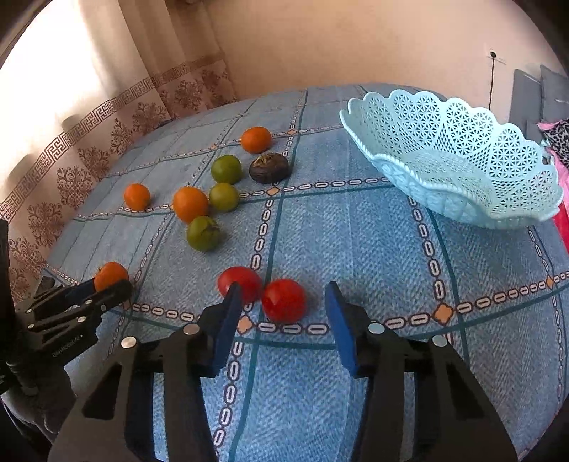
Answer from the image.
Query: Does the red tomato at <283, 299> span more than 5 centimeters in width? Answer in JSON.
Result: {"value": false}
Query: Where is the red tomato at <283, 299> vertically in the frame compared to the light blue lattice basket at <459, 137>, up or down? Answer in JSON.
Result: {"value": "down"}
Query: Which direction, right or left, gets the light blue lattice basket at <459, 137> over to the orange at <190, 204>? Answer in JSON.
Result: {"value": "left"}
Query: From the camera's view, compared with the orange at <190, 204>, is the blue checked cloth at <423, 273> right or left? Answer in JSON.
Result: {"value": "right"}
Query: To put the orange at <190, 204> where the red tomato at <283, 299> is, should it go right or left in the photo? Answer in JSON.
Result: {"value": "right"}
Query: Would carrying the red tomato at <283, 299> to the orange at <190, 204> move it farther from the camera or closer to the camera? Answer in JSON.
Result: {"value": "farther"}
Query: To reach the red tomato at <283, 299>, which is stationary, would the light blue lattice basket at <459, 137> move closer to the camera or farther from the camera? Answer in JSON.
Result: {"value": "closer"}
